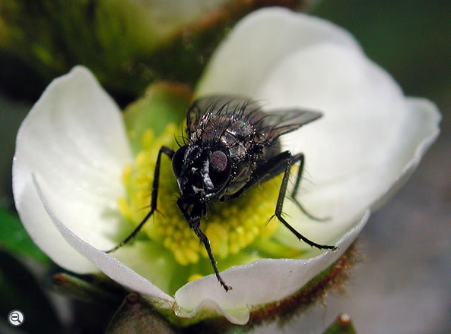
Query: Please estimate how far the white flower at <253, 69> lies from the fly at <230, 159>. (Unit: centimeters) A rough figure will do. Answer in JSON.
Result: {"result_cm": 1}
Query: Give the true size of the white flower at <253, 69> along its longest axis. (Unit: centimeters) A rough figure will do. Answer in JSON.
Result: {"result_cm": 2}
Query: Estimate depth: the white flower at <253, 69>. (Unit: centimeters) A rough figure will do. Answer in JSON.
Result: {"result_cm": 5}
